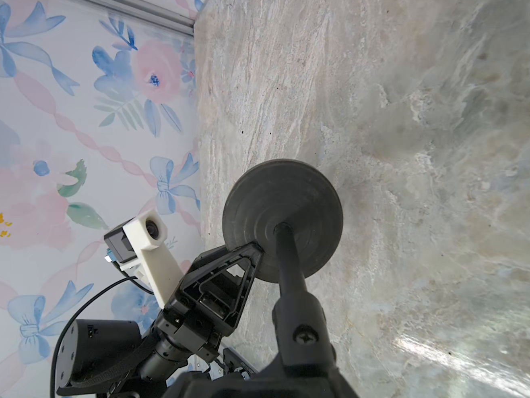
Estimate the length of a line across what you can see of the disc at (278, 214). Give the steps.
Physical span ≈ 10.4 cm
Opposite edges: (242, 175), (324, 264)
Span in pixels = √((324 - 242)² + (264 - 175)²) = 121 px
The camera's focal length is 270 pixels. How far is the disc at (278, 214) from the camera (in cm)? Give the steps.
Depth = focal length × physical span / span in pixels = 270 × 10.4 / 121 = 23.2 cm
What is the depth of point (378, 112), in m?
0.276
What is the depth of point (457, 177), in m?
0.222
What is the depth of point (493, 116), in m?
0.201
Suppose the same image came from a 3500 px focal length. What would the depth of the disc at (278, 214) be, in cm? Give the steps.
Depth = focal length × physical span / span in pixels = 3500 × 10.4 / 121 = 300.8 cm
